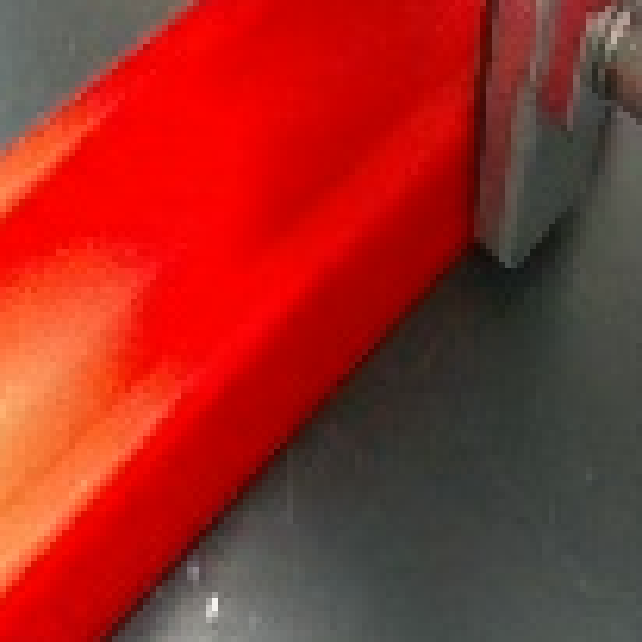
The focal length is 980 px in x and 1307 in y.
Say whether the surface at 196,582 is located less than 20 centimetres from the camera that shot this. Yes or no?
yes
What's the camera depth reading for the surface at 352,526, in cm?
12.6 centimetres
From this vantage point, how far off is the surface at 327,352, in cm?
12.6 centimetres
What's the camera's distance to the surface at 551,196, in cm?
13.9 centimetres
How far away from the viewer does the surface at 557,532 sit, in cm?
12.4 centimetres
